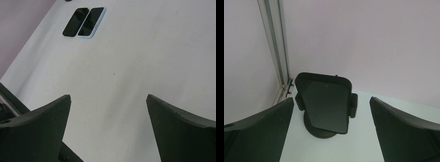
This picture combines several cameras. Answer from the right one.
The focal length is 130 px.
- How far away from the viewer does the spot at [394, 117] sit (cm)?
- That's 8.9 cm.
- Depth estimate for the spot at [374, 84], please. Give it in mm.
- 400 mm, roughly.
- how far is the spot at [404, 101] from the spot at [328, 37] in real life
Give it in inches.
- The distance is about 13.5 in.
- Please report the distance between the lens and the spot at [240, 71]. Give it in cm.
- Close to 20.8 cm.
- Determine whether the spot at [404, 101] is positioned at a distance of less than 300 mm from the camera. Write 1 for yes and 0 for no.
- 0
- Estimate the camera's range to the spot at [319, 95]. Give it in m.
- Maybe 0.174 m.
